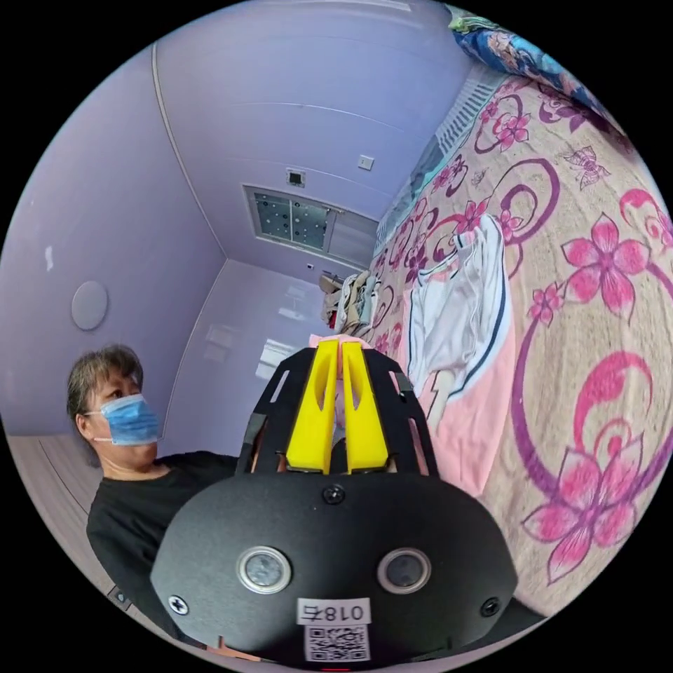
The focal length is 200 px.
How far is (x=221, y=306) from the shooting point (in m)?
2.795

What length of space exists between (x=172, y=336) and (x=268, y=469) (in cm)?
309.6

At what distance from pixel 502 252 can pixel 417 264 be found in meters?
0.358

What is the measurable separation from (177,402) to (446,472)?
3.528 meters

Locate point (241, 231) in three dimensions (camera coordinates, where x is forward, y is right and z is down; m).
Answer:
(2.150, -1.266, -1.443)

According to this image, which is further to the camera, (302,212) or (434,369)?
(302,212)

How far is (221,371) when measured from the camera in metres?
2.630

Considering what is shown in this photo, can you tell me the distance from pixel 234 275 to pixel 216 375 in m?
1.639

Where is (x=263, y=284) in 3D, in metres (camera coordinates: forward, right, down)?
(2.969, -1.208, -0.934)

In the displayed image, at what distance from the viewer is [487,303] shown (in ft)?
0.814

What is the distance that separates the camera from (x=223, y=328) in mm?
2749

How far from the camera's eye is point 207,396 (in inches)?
98.90

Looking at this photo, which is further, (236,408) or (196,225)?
(236,408)

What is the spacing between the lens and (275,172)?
1.229 meters

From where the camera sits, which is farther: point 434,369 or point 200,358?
point 200,358

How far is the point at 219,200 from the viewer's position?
1.601m

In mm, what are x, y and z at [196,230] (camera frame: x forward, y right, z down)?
(1888, -1814, -1434)

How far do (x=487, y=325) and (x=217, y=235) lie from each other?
10.617ft

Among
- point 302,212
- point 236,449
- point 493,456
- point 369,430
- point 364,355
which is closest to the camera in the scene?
point 369,430

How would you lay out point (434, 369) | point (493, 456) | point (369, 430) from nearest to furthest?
point (369, 430)
point (493, 456)
point (434, 369)

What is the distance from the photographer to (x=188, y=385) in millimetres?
2482

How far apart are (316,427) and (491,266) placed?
350 millimetres

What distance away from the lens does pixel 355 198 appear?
1371mm
